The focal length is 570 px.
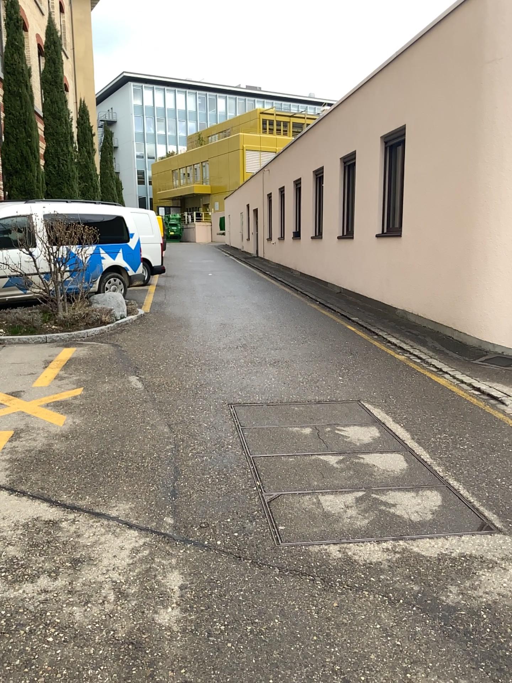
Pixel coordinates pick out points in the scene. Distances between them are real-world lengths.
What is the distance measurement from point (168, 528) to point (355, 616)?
3.49 ft

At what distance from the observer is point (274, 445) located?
4.09 meters

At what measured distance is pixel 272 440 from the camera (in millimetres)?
4195

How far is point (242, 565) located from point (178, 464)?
1.21 meters

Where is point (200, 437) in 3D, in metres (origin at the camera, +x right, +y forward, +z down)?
(-0.40, 4.19, 0.76)

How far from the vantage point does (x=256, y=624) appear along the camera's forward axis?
222 centimetres

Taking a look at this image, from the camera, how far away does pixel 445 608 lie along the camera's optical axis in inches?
93.0

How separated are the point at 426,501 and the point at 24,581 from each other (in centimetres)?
216

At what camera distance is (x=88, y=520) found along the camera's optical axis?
2973mm

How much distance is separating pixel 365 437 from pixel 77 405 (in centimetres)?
238

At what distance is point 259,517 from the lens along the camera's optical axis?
10.1ft

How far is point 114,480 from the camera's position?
11.3 ft

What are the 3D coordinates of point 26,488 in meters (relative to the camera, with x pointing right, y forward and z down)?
(-1.33, 3.31, 0.90)

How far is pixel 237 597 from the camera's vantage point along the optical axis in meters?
2.38

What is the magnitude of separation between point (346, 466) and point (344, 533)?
2.78 ft

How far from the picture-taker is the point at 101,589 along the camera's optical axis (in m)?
2.41

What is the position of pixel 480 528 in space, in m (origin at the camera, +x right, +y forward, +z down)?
(1.19, 3.01, 1.03)
